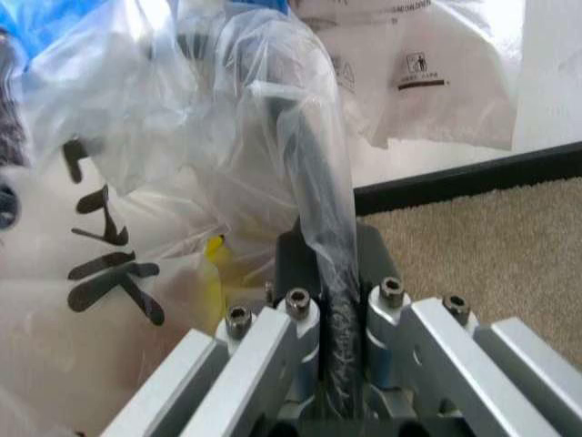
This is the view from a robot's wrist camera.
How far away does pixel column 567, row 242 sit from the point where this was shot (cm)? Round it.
I'd estimate 41 centimetres.

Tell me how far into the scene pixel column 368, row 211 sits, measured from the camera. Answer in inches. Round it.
Maybe 20 inches.

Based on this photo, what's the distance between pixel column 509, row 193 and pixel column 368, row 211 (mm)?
The distance is about 219 millimetres.

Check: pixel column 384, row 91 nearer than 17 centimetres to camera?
no

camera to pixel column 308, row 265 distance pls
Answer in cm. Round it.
The depth is 10 centimetres.

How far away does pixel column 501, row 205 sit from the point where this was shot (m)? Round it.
Close to 0.46 metres.

